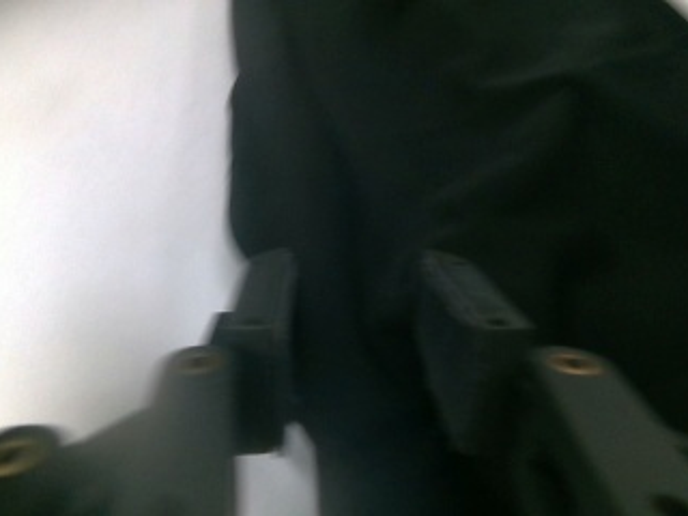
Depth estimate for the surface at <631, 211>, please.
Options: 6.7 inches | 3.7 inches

6.7 inches

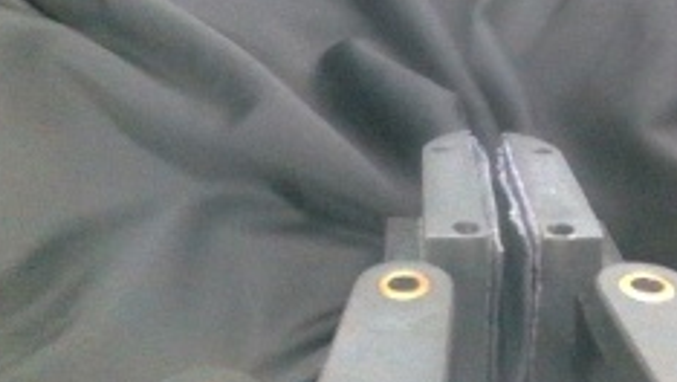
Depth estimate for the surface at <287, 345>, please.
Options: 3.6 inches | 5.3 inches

5.3 inches

